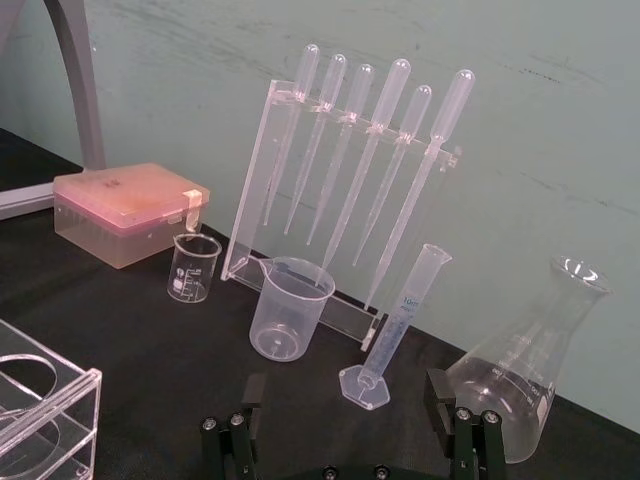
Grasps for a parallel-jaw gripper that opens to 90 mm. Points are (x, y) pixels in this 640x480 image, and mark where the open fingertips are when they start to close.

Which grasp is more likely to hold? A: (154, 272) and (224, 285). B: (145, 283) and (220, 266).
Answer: A

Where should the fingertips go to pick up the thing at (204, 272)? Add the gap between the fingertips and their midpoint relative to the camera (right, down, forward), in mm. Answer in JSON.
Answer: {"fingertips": [[171, 252], [217, 294]], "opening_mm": 68, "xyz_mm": [-114, 23, 344]}

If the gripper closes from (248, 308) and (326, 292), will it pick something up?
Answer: No

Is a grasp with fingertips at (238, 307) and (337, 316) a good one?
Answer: Yes

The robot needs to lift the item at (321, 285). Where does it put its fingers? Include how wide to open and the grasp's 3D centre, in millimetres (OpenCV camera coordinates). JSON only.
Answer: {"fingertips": [[238, 288], [335, 321]], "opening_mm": 82, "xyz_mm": [-29, 47, 314]}

